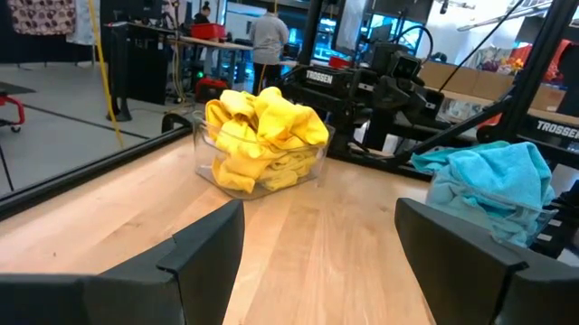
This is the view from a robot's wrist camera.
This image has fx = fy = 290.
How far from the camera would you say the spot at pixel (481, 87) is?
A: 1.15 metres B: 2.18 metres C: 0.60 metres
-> B
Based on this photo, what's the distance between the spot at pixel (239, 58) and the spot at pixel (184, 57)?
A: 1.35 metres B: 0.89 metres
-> B
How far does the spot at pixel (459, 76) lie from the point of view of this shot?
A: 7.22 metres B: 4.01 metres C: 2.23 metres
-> C
